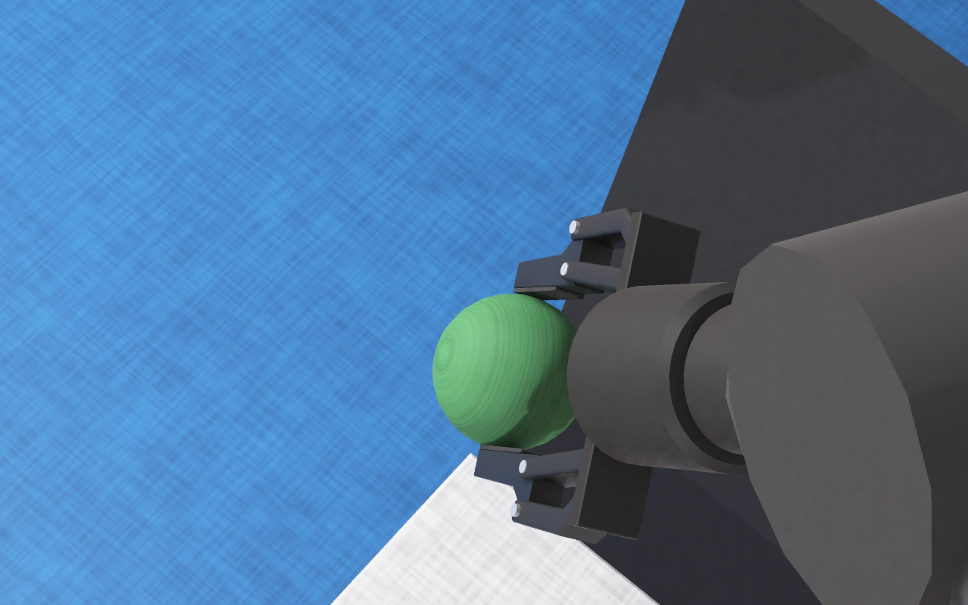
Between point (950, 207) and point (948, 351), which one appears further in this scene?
point (950, 207)

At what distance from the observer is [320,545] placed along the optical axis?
1.646 meters

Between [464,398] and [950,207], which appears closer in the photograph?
[950,207]

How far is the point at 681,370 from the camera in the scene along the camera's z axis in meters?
0.632

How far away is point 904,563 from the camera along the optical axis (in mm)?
496

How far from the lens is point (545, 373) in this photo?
0.749 m

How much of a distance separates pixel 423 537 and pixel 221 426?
0.764m

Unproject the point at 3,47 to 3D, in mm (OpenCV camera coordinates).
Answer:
(-408, -216, 1817)

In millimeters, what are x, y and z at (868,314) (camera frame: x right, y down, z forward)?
(87, 3, 483)

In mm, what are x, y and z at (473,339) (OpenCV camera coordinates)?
(-4, 13, 753)

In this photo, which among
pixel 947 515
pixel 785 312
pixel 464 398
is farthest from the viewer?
pixel 464 398

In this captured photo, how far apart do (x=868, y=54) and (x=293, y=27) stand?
1192 millimetres

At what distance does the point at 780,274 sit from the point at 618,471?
0.184 meters

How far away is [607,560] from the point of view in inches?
44.13

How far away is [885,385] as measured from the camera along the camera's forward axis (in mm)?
483

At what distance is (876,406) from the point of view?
0.490 meters

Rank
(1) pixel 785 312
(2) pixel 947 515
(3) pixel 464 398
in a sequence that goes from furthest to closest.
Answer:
(3) pixel 464 398
(1) pixel 785 312
(2) pixel 947 515

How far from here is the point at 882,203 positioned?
2.559 feet

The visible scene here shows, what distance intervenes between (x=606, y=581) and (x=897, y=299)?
47.3 cm

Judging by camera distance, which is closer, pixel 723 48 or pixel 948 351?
pixel 948 351

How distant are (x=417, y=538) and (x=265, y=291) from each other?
0.829 m

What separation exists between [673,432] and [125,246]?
1167 millimetres

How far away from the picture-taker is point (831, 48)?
74.2 cm
